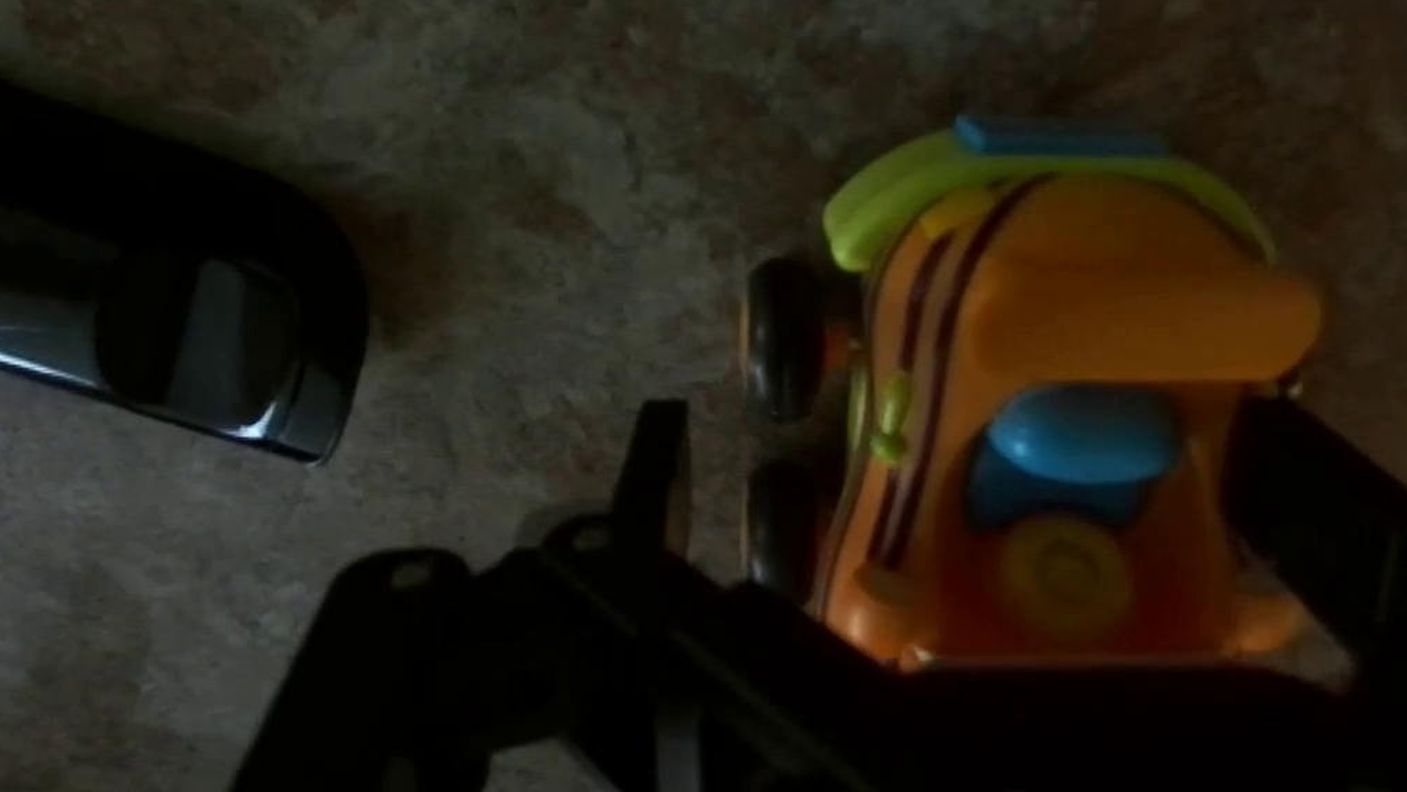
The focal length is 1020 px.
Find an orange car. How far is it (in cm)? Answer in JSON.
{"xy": [1075, 317], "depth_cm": 13.0}
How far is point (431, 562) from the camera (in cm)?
10.8
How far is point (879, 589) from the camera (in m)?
0.142
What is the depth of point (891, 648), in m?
0.139
